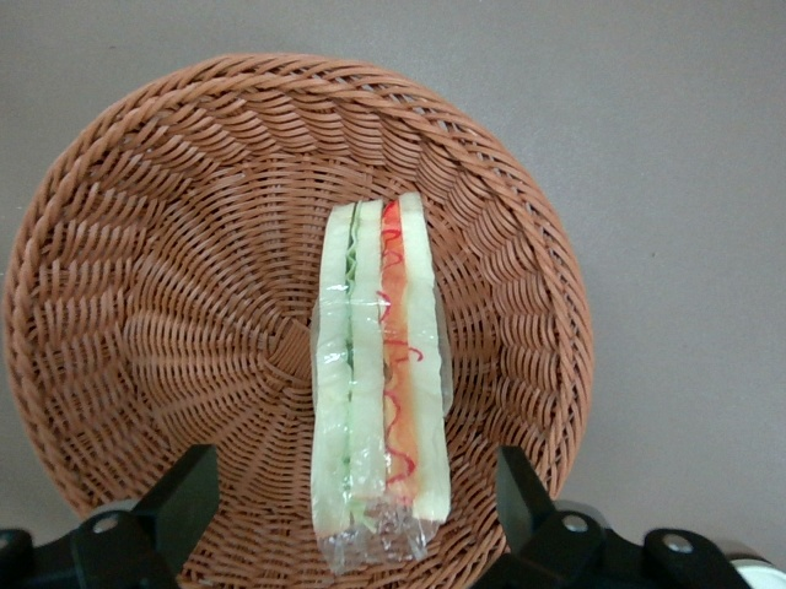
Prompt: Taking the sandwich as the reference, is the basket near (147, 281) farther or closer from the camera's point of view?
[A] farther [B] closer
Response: A

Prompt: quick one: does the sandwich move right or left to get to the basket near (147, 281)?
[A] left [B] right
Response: A

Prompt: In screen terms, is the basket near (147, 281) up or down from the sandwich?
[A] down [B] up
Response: B

